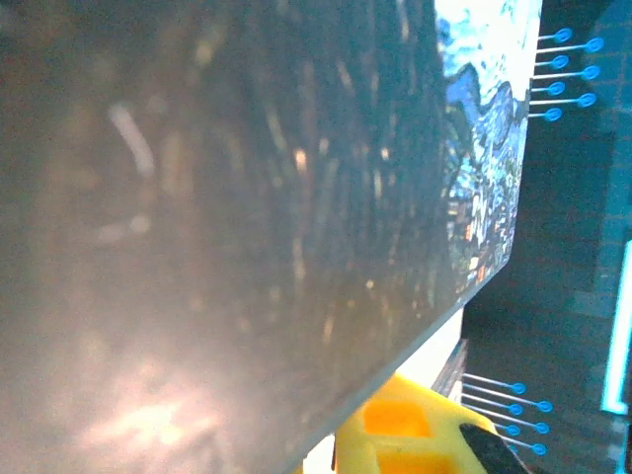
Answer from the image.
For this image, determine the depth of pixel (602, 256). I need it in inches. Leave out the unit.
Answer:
21.6
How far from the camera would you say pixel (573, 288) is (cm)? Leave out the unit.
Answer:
56.9
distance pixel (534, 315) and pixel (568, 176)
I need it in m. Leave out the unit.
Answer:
0.218
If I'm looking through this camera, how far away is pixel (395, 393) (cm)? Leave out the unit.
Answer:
7.0
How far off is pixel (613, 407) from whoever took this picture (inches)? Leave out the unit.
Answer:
21.8
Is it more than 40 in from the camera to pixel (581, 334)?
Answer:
No
